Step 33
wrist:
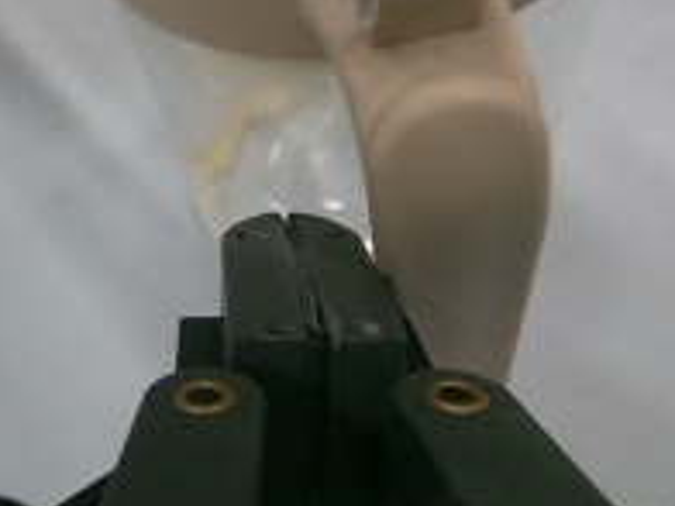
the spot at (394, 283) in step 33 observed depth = 92 mm
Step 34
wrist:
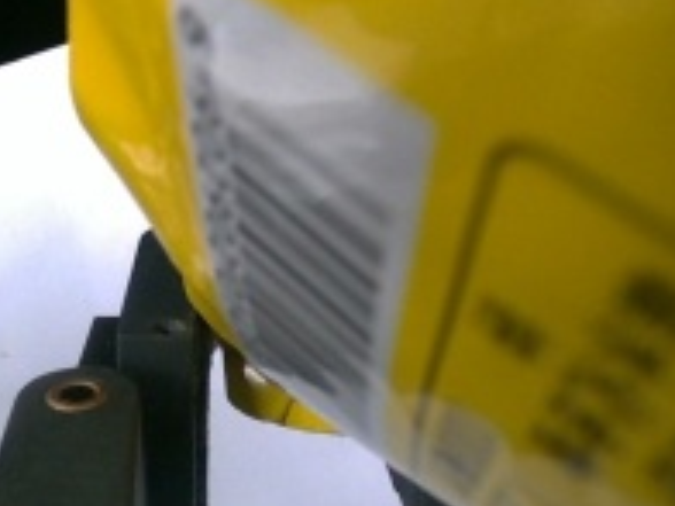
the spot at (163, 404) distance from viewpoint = 87 mm
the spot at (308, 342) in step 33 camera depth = 76 mm
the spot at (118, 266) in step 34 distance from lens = 252 mm
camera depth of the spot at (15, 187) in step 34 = 281 mm
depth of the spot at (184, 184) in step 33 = 180 mm
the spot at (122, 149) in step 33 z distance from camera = 187 mm
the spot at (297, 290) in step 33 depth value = 83 mm
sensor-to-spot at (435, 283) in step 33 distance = 91 mm
